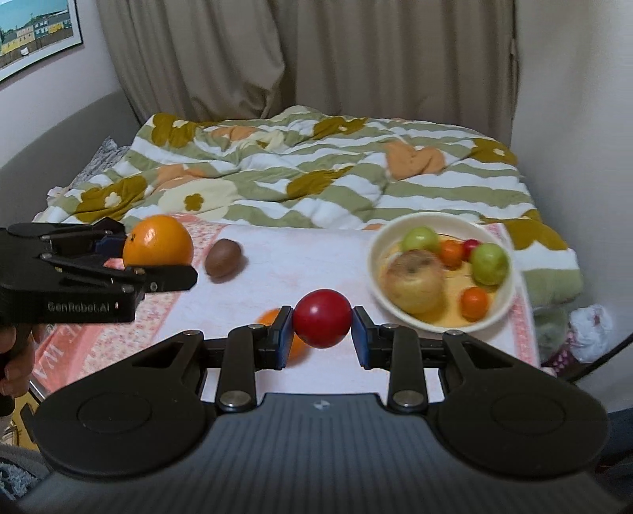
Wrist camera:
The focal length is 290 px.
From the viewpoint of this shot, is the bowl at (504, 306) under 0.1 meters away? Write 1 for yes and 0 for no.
0
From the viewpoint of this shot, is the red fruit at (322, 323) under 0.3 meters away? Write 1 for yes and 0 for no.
1
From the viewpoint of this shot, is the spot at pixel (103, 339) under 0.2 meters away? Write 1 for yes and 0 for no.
0
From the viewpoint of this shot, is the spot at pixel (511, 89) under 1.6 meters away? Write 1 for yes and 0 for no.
1
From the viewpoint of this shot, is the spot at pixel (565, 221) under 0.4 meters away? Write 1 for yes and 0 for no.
0
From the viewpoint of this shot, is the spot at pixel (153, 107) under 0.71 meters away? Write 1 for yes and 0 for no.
0
